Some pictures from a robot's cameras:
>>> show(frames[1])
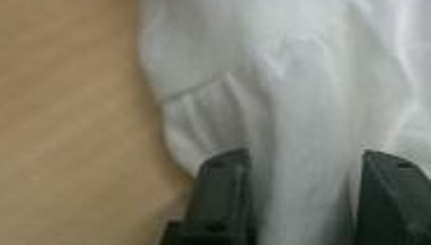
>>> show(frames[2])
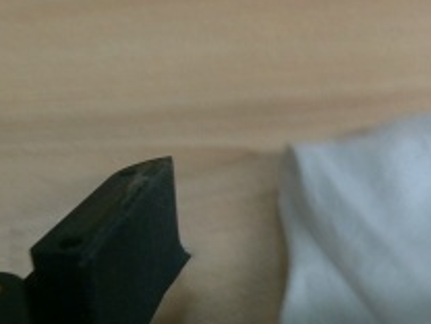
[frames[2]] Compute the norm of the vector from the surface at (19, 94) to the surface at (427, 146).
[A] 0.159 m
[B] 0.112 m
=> [B]
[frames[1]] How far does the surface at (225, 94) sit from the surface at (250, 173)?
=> 0.020 m
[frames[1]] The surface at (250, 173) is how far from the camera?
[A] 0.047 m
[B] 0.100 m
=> [B]
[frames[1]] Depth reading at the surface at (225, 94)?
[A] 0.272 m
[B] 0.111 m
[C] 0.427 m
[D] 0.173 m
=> [B]
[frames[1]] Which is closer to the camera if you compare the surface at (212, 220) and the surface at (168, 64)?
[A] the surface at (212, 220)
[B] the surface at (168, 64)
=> [A]
